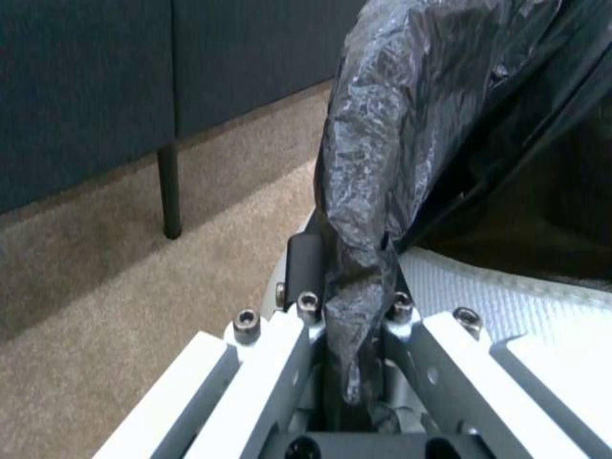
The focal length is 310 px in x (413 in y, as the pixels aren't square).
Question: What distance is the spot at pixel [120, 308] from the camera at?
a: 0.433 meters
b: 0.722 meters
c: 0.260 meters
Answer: a

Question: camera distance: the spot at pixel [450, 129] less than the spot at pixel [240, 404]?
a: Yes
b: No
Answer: b

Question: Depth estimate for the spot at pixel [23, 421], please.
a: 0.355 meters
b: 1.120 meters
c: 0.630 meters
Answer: a

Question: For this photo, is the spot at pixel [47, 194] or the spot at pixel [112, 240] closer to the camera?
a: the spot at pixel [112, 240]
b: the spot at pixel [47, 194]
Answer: b

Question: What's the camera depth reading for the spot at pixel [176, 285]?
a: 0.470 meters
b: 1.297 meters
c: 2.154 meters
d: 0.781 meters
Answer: a

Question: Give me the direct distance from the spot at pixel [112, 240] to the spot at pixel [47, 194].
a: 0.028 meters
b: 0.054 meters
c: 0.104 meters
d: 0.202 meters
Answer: d

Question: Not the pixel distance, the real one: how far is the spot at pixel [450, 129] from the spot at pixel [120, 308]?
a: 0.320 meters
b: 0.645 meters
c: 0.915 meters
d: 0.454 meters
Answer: d

